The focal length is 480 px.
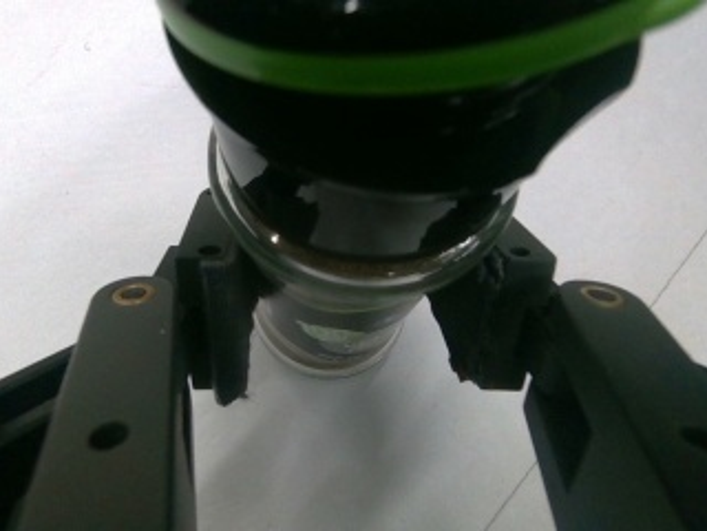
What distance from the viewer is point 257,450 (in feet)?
0.397

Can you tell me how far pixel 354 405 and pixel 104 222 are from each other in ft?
0.298

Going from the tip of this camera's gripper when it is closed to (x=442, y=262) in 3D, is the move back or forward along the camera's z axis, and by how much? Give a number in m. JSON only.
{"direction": "back", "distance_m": 0.052}

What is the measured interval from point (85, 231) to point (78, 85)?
0.185ft

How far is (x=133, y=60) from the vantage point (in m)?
0.161

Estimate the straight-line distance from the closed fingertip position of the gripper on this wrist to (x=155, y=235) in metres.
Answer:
0.063

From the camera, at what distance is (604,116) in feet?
0.569

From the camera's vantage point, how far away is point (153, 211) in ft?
0.465

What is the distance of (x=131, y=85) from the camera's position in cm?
15.7

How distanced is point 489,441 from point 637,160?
107 millimetres

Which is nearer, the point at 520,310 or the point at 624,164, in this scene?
the point at 520,310

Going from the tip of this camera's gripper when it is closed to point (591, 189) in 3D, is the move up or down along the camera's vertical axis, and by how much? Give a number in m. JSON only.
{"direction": "up", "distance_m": 0.020}

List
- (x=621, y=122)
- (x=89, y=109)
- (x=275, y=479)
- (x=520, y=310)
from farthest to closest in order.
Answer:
(x=621, y=122)
(x=89, y=109)
(x=275, y=479)
(x=520, y=310)

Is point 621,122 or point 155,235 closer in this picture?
point 155,235

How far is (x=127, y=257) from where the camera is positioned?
13.5 centimetres

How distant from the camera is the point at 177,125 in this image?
154mm

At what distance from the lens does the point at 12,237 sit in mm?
133

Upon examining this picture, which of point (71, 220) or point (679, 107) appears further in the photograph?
point (679, 107)

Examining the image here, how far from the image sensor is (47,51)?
0.158 metres

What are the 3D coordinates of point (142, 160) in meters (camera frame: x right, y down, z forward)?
(-0.068, -0.034, 0.147)

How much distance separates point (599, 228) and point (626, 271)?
0.015 m

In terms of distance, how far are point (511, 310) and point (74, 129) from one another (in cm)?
14.9

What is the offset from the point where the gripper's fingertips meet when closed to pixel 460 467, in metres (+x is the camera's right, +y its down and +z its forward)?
(0.033, 0.056, 0.018)

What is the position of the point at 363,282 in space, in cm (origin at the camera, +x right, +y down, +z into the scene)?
(0.1, 0.2, 5.5)

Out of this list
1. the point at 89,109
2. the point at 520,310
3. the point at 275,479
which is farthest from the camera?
the point at 89,109

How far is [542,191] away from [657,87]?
66 millimetres

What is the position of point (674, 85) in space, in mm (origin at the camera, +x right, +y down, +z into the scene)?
(115, -65, 182)
